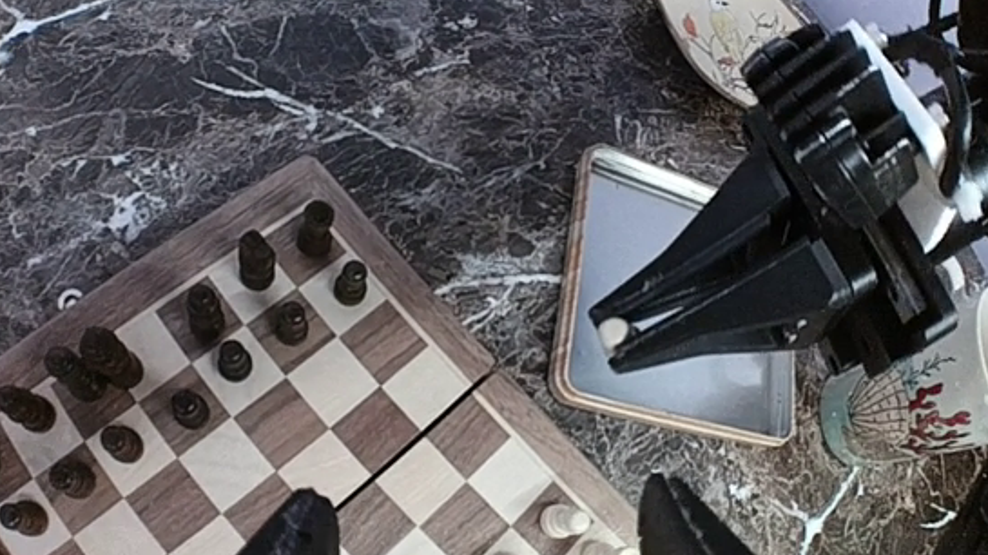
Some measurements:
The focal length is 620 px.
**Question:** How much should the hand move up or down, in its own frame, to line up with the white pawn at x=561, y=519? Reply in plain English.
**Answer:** Estimate: 149mm down.

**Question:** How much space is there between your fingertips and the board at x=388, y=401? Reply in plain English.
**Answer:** Something like 184mm.

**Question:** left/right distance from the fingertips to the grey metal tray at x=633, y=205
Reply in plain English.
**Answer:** From here, 99mm right.

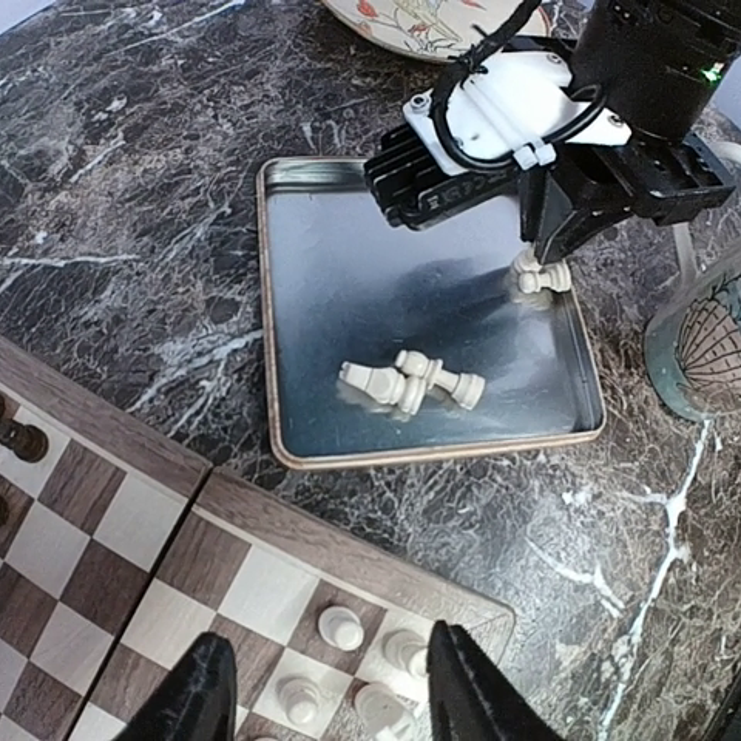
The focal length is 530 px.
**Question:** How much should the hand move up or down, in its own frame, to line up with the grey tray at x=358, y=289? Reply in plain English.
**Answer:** Estimate: 17mm up.

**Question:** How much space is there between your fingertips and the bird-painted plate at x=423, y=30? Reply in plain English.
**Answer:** Something like 408mm.

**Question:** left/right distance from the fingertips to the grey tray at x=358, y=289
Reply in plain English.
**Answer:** From here, 16mm right.

